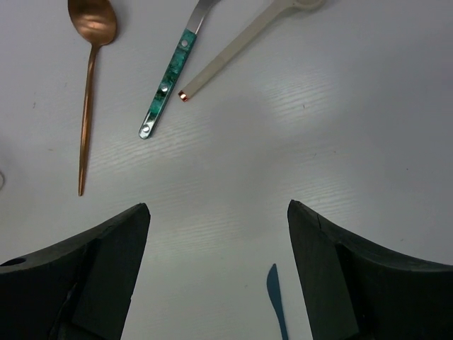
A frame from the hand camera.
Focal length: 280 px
Input: If the copper spoon at <88, 71> started tipping sideways toward the teal-handled utensil at <170, 78>, which side of the copper spoon at <88, 71>, right or left as the camera sees it, would need a brace?
Output: right
Input: Looking at this photo, which side of the copper spoon at <88, 71> holds the teal-handled utensil at <170, 78>, left or right?
Output: right
Input: With the camera's rightward direction counted as positive, is the sideways correction the gripper needs to line up with the blue knife at <277, 304> positive or negative?
Output: positive
